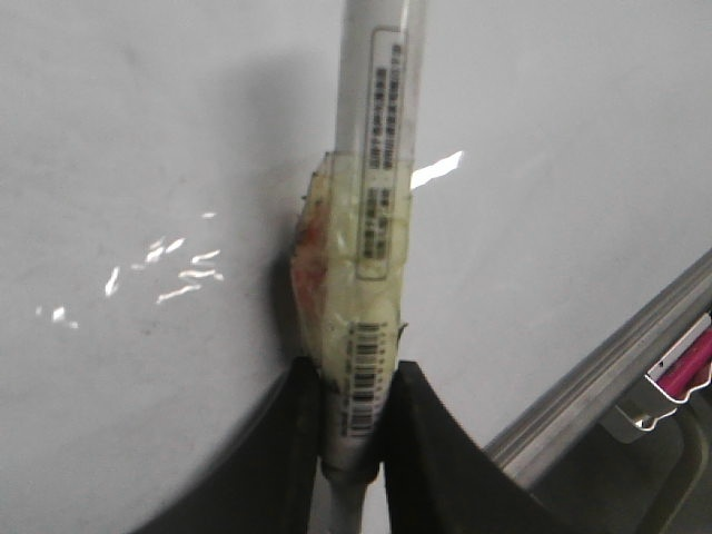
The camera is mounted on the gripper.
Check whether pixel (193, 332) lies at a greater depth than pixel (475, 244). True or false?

false

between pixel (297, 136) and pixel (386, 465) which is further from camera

pixel (297, 136)

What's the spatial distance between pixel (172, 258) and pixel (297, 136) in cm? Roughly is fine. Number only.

4

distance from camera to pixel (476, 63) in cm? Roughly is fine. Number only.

17

